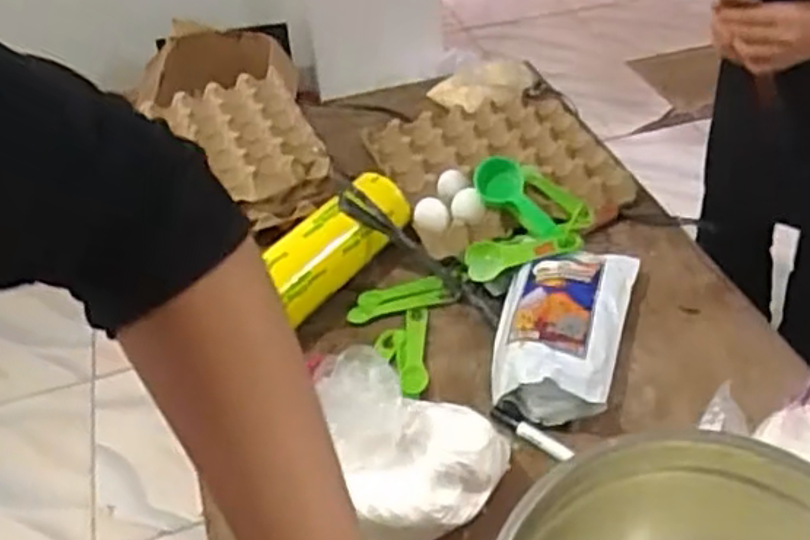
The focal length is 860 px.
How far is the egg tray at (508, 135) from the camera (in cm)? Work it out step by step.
Edges: (362, 135), (637, 195)
True size across the line of sight ≈ 38.8 cm
Apparent size = sqrt((637 - 362)^2 + (195 - 135)^2) = 281 px
Depth = focal length * true size / apparent size = 860 * 38.8 / 281 = 118.7 cm
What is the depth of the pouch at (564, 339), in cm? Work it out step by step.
Edges: (584, 251), (542, 425)
True size across the line of sight ≈ 19.3 cm
Apparent size = sqrt((584 - 542)^2 + (425 - 251)^2) = 179 px
Depth = focal length * true size / apparent size = 860 * 19.3 / 179 = 92.7 cm
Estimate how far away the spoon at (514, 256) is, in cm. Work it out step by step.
Edges: (466, 273), (580, 235)
True size across the line of sight ≈ 14.1 cm
Apparent size = sqrt((580 - 466)^2 + (273 - 235)^2) = 120 px
Depth = focal length * true size / apparent size = 860 * 14.1 / 120 = 101.0 cm
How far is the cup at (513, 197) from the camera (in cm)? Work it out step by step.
Edges: (492, 156), (540, 238)
True size across the line of sight ≈ 11.5 cm
Apparent size = sqrt((540 - 492)^2 + (238 - 156)^2) = 95 px
Depth = focal length * true size / apparent size = 860 * 11.5 / 95 = 104.1 cm
